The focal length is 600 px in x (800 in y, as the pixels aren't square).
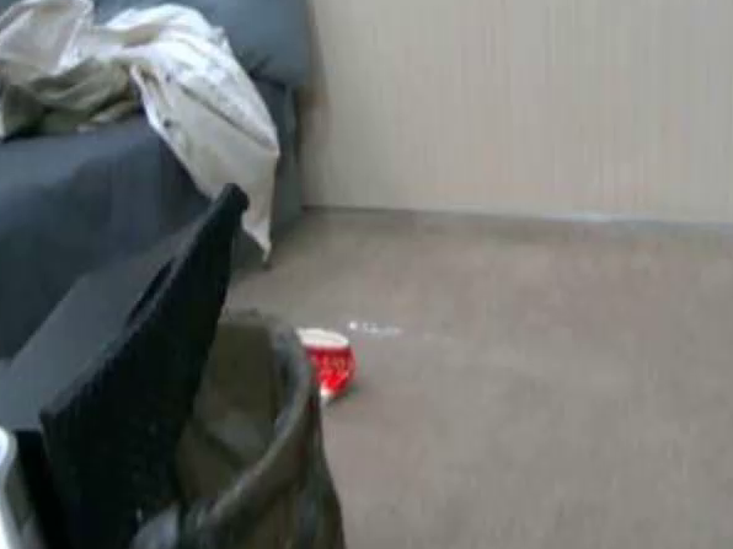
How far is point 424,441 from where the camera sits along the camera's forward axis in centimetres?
83.1

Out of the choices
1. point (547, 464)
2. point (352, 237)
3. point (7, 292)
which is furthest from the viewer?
point (352, 237)

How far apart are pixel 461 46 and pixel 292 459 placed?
1.02 meters

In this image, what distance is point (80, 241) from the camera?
1065mm

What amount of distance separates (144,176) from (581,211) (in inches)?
34.56

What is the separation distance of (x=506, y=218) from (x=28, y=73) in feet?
3.70

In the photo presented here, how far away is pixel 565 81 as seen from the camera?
3.979 feet

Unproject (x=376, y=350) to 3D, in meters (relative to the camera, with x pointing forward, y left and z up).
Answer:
(1.040, -0.022, -0.096)

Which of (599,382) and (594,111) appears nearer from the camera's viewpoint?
(599,382)

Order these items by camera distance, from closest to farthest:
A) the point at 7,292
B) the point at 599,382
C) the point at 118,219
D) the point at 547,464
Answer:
1. the point at 547,464
2. the point at 599,382
3. the point at 7,292
4. the point at 118,219

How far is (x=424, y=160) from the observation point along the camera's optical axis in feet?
4.68

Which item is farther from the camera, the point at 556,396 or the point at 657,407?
the point at 556,396

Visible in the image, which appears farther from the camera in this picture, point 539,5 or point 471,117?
point 471,117

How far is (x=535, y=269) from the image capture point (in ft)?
3.79

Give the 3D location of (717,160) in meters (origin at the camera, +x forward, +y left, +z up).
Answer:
(1.113, -0.702, 0.170)

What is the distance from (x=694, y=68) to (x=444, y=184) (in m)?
0.58

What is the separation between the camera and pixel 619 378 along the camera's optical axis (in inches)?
33.34

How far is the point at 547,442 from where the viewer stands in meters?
0.78

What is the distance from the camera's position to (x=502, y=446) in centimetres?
78.8

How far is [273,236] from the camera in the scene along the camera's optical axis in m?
1.53

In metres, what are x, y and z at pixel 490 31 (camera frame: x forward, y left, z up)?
(1.258, -0.267, 0.392)

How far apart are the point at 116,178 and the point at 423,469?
67.7 cm

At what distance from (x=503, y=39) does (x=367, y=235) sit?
1.520 ft
